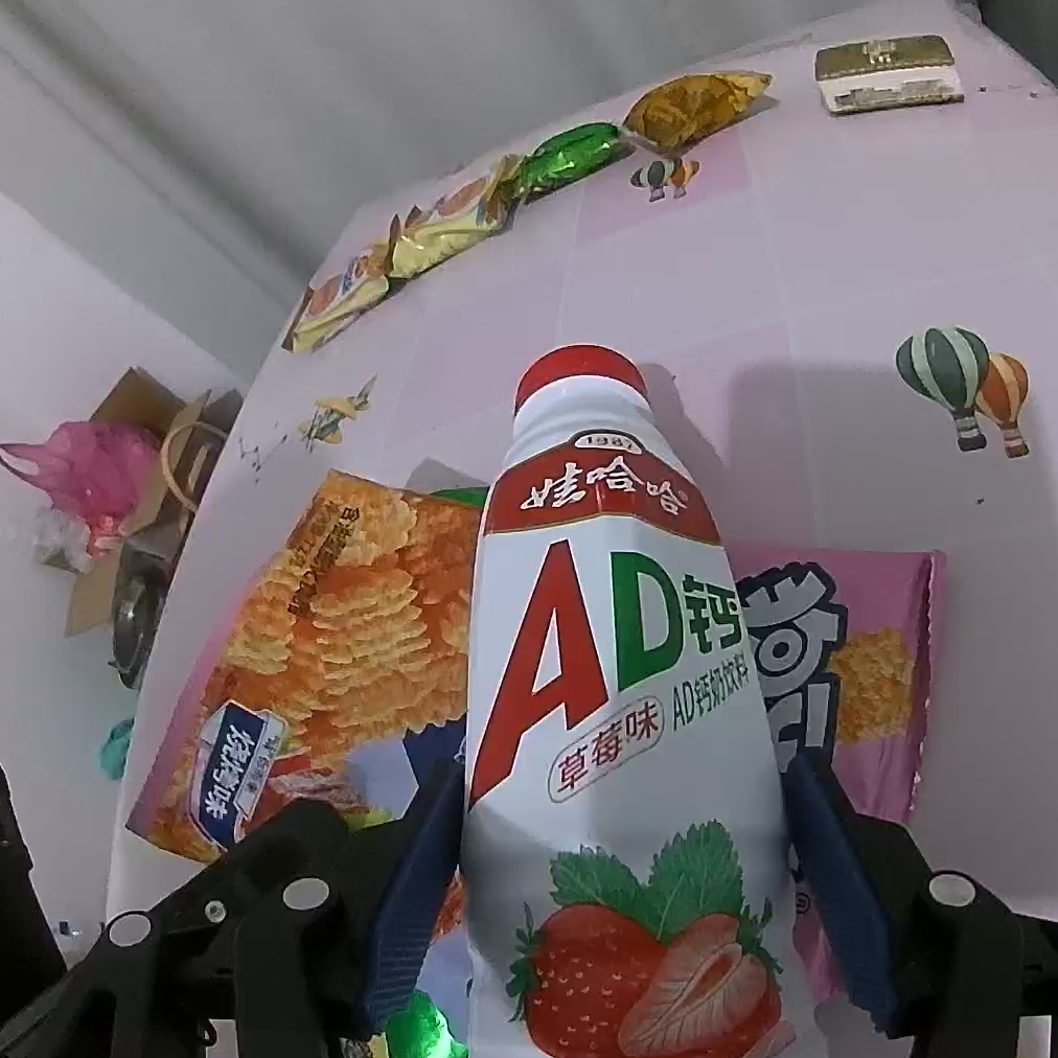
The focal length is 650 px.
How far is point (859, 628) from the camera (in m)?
0.140
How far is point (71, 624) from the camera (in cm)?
94.9
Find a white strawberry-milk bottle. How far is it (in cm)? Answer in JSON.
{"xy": [648, 1043], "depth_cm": 7.1}
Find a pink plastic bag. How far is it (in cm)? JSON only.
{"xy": [91, 467], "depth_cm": 86.7}
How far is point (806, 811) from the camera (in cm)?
9.9
